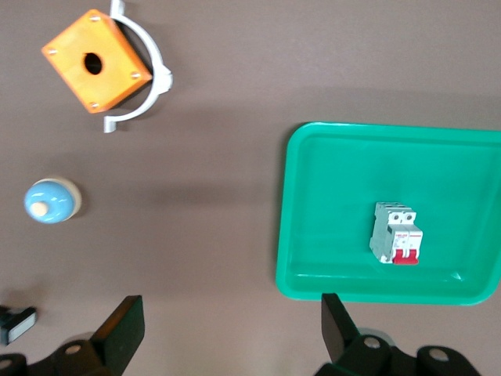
**Question:** Keeping the camera still, which direction would the green tray at (x=328, y=149) have to move to be centred left-to-right in the image? Answer left or right.
**Answer:** left

**Question:** To be horizontally centred in the wrist-camera photo, does the circuit breaker need to move right or left?
**Answer:** left

**Question:** To reach the circuit breaker in this image, which way should the green tray at (x=328, y=149) go vertically?
**Answer:** down

**Question:** Is the circuit breaker narrow enough to be grasped by fingers that can open only to 3 cm? Write 1 for yes and 0 for no.
**Answer:** 0

